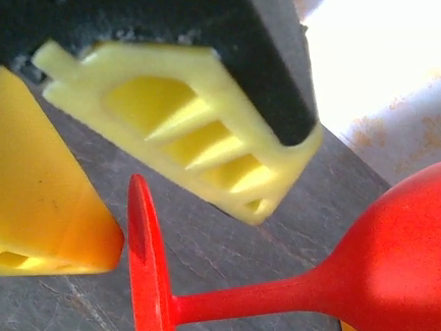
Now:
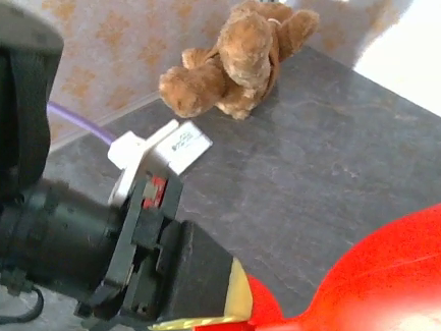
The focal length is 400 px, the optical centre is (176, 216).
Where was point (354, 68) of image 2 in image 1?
hidden
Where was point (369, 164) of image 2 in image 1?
hidden
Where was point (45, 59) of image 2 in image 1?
moved
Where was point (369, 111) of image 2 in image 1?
hidden
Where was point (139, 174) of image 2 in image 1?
out of view
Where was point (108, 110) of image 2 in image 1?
out of view
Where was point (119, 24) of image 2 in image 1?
out of view
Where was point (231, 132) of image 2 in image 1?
hidden
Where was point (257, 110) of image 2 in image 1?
hidden
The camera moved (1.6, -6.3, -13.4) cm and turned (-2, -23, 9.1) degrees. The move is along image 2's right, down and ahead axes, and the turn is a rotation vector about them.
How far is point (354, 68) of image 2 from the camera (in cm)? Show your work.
Same point in image 1: hidden, so can't triangulate
Depth by eye ≈ 70.0 cm
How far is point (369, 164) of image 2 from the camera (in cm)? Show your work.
Same point in image 1: hidden, so can't triangulate
Depth by eye ≈ 55.8 cm
